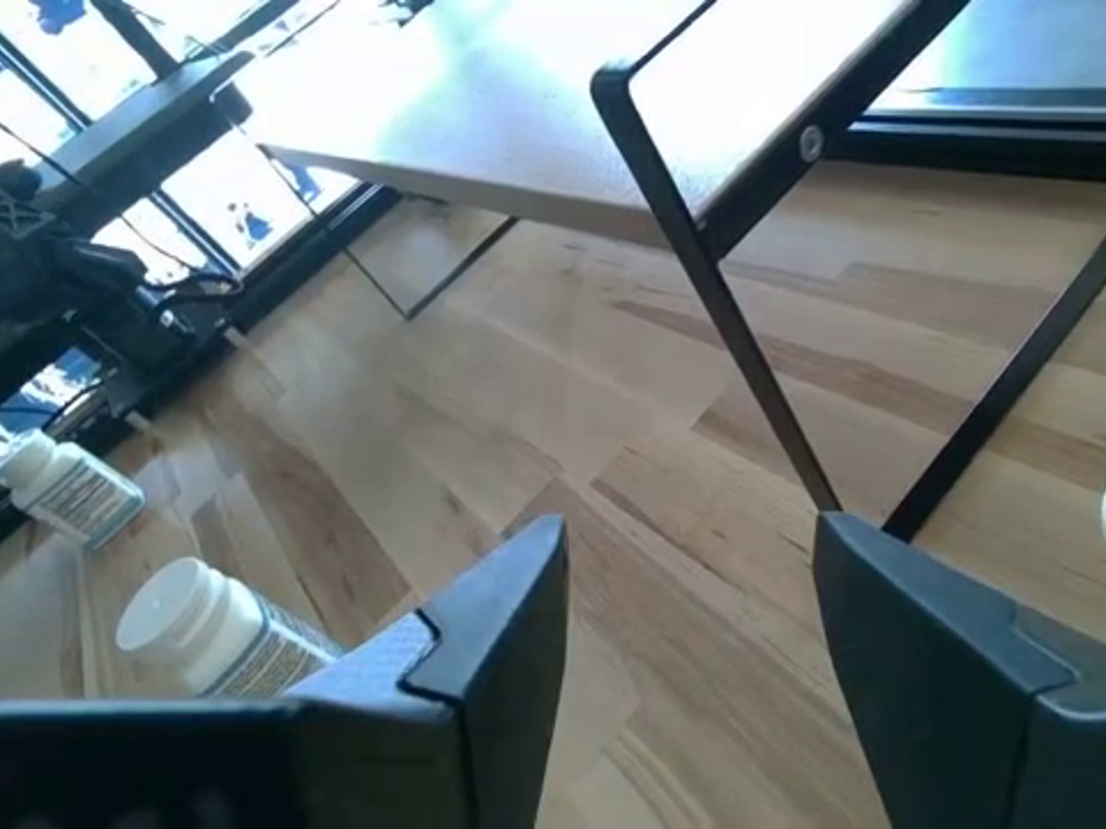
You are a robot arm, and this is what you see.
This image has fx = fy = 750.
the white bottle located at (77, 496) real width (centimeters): 5.2
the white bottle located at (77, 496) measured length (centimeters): 9.4
